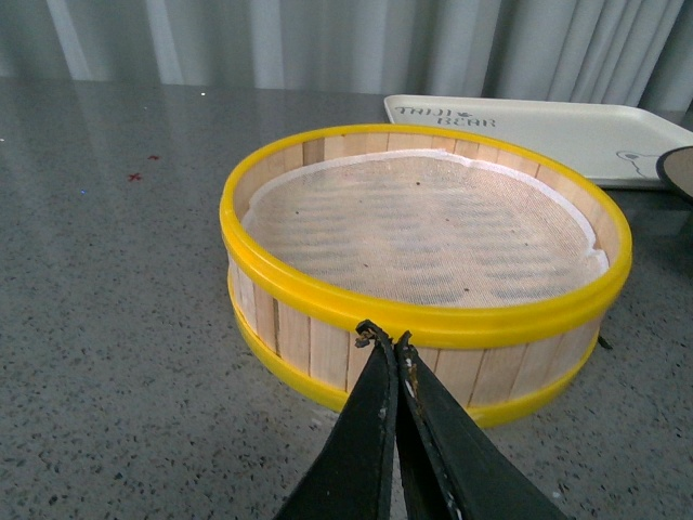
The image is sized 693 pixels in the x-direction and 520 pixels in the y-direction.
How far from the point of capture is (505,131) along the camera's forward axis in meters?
0.554

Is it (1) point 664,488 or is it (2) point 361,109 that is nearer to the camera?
(1) point 664,488

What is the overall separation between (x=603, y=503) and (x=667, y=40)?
2.455 ft

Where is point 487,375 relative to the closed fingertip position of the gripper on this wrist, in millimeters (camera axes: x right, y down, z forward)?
(47, 22, 68)

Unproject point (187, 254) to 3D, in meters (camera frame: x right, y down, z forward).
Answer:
(-0.106, -0.008, 0.288)

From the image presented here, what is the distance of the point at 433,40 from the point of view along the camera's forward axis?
0.656 metres

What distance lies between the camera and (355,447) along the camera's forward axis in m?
0.066

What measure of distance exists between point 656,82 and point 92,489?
86.9 cm

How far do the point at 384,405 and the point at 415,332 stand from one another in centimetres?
8.2

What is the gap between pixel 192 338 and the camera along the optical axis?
0.226m

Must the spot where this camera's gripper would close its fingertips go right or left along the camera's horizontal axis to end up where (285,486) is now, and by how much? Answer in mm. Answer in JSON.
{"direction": "left", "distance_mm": 32}

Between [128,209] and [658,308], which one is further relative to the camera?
[128,209]

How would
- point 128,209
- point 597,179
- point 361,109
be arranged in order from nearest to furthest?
point 128,209, point 597,179, point 361,109

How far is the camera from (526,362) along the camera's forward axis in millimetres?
172

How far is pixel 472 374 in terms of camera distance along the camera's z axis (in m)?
0.168

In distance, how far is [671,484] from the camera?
0.569 feet

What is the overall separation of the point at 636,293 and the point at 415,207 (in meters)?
0.154

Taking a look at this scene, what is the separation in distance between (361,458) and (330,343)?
108mm

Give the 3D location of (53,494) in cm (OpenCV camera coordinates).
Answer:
(-10.8, 8.4, 15.8)

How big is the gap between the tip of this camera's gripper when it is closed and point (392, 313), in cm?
5.5

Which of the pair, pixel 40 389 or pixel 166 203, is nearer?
pixel 40 389

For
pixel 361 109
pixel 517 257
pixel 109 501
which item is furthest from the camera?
pixel 361 109

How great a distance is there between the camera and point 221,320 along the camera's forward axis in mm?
238

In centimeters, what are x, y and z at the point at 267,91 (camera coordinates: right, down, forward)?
(-12.1, -27.0, 66.4)

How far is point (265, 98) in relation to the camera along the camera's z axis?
0.636 m

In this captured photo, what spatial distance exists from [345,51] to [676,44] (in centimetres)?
49.7

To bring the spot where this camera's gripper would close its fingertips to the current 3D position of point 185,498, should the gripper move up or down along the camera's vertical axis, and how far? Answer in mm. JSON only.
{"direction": "down", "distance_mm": 65}
